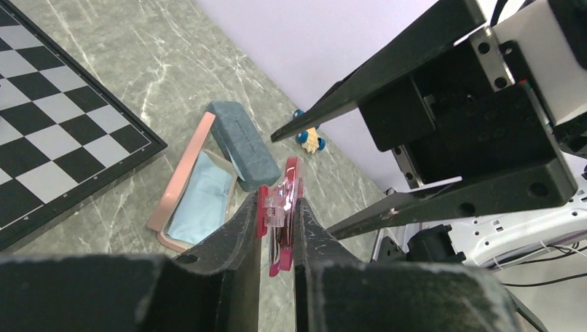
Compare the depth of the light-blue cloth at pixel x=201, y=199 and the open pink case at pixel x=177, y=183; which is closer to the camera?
open pink case
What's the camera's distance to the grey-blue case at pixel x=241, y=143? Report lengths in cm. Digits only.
49.7
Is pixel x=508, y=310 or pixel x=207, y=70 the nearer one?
pixel x=508, y=310
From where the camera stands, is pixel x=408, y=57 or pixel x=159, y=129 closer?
pixel x=408, y=57
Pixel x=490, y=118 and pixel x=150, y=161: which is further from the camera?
pixel x=150, y=161
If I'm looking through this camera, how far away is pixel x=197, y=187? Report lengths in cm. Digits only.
43.0
